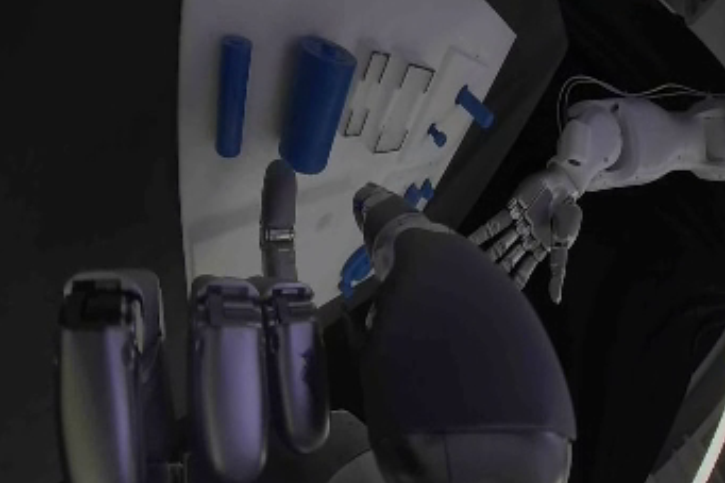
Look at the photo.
- depth reading for the thick blue cylinder at column 324, row 77: 114 millimeters.
- width of the thick blue cylinder at column 324, row 77 in scene: 26 millimeters.
